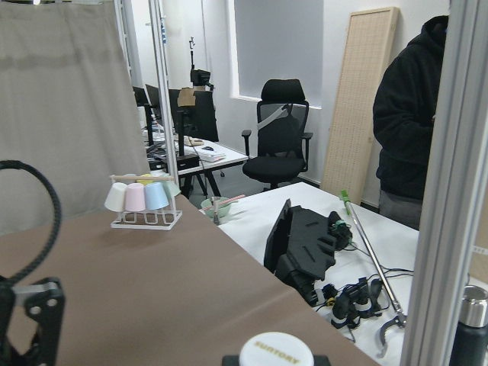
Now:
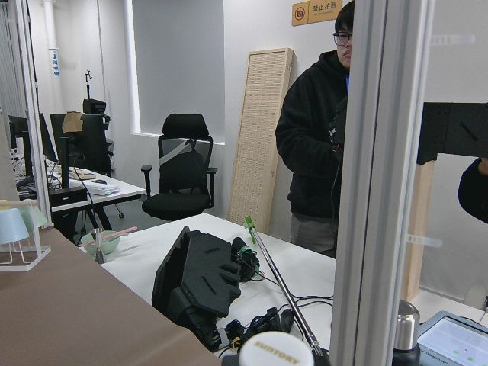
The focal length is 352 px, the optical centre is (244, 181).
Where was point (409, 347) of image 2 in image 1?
[480, 325]
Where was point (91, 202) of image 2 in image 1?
[203, 168]
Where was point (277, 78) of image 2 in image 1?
[379, 41]
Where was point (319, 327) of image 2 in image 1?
[404, 297]
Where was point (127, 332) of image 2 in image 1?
[247, 285]
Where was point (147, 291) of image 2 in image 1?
[257, 251]
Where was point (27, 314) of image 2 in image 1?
[175, 264]
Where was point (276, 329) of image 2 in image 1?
[365, 296]
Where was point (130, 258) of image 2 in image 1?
[240, 222]
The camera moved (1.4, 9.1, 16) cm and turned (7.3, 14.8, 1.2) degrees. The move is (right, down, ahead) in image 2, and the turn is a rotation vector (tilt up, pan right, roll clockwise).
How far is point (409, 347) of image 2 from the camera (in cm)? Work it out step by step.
Match in image 1: (480, 325)
Lens distortion: small
Corrected for the turn = (480, 325) rotated by (-7.3, -14.8, -1.2) degrees = (378, 354)
Shift in x = 378 − 409 = -31 px
Pixels from centre = 378 − 244 = 134 px
Depth = (focal length × move right − pixels from centre × move ahead) ÷ shift = (352 × 1.4 − 134 × 16) ÷ (-31) = (492.8 − 2144) ÷ (-31) = -1651.2 ÷ (-31) = 53.3 cm
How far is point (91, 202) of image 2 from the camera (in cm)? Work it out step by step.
Match in image 1: (203, 168)
Lens distortion: small
Corrected for the turn = (203, 168) rotated by (-7.3, -14.8, -1.2) degrees = (105, 216)
Shift in x = 105 − 91 = 14 px
Pixels from centre = 105 − 244 = -139 px
Depth = (focal length × move right − pixels from centre × move ahead) ÷ shift = (352 × 1.4 − (-139) × 16) ÷ 14 = (492.8 − (-2224)) ÷ 14 = 2716.8 ÷ 14 = 194.1 cm
